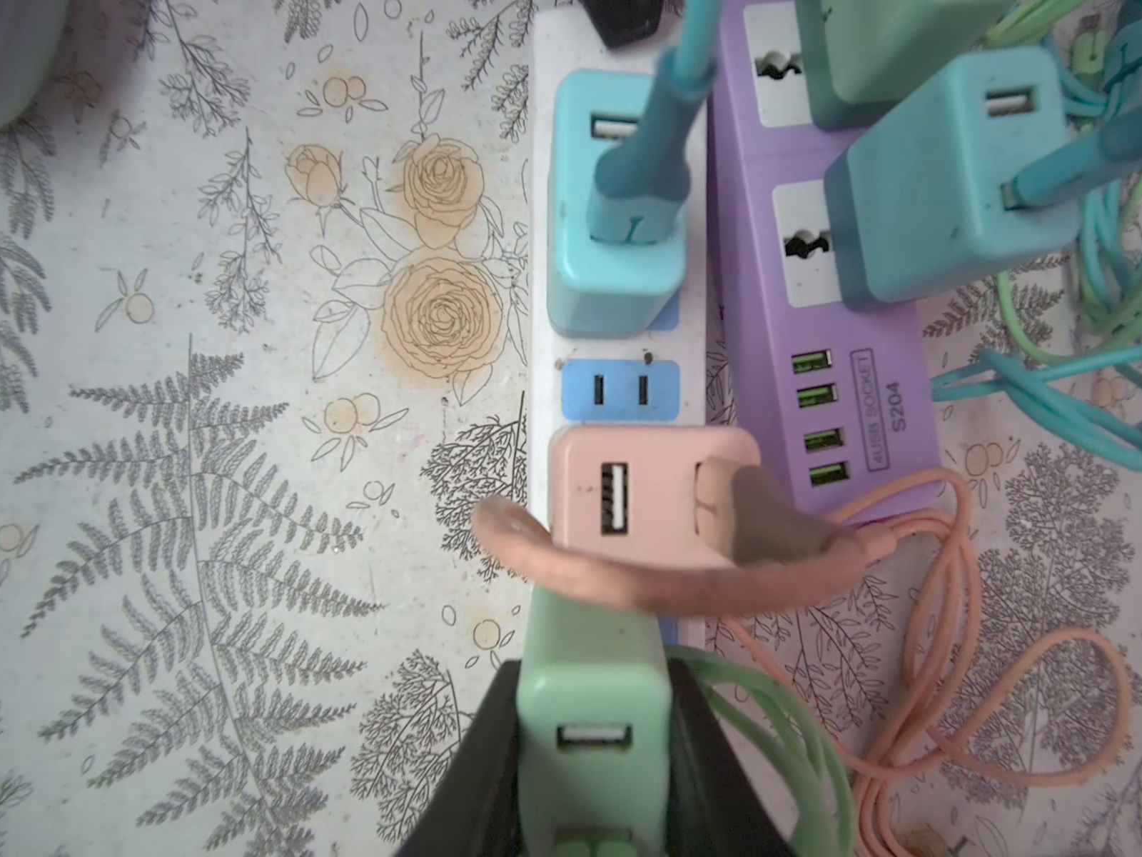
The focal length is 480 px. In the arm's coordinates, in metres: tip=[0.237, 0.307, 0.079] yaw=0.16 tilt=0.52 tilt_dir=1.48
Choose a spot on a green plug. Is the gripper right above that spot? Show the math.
Green plug: at (589, 734)
Going straight down, the gripper lands at: (589, 691)
Gap right in the picture ≈ -0.003 m
Gap up in the picture ≈ 0.002 m
Picture right, in the arm's axes = (cos(yaw), sin(yaw)) = (cos(0.16), sin(0.16)) = (0.987, 0.159)
Picture up, in the arm's axes = (-sin(yaw), cos(yaw)) = (-0.159, 0.987)
Move = gap right × picture right + gap up × picture up = -0.003 × (0.987, 0.159) + 0.002 × (-0.159, 0.987) = (-0.003, 0.001) m
New position = tip + move = (0.237, 0.307) + (-0.003, 0.001) = (0.234, 0.308) m
Length of the move = √((-0.003)² + 0.001²) = 0.003 m
Lined up (within 0.02 m)? 0.003 < 0.02, so yes
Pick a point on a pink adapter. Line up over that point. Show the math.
Pink adapter: at (651, 497)
Going straight down, the gripper lands at: (589, 691)
Gap right in the picture ≈ 0.012 m
Gap up in the picture ≈ 0.036 m
Picture right, in the arm's axes = (cos(yaw), sin(yaw)) = (cos(0.16), sin(0.16)) = (0.987, 0.159)
Picture up, in the arm's axes = (-sin(yaw), cos(yaw)) = (-0.159, 0.987)
Move = gap right × picture right + gap up × picture up = 0.012 × (0.987, 0.159) + 0.036 × (-0.159, 0.987) = (0.006, 0.037) m
New position = tip + move = (0.237, 0.307) + (0.006, 0.037) = (0.243, 0.344) m
Length of the move = √(0.006² + 0.037²) = 0.037 m
Lined up before moving (within 0.02 m)? 0.037 ≥ 0.02, so no
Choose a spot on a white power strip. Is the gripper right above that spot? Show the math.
White power strip: at (546, 372)
Going straight down, the gripper lands at: (589, 691)
Gap right in the picture ≈ -0.006 m
Gap up in the picture ≈ 0.064 m
Picture right, in the arm's axes = (cos(yaw), sin(yaw)) = (cos(0.16), sin(0.16)) = (0.987, 0.159)
Picture up, in the arm's axes = (-sin(yaw), cos(yaw)) = (-0.159, 0.987)
Move = gap right × picture right + gap up × picture up = -0.006 × (0.987, 0.159) + 0.064 × (-0.159, 0.987) = (-0.016, 0.062) m
New position = tip + move = (0.237, 0.307) + (-0.016, 0.062) = (0.221, 0.369) m
Length of the move = √((-0.016)² + 0.062²) = 0.064 m
Lined up (within 0.02 m)? 0.064 ≥ 0.02, so no
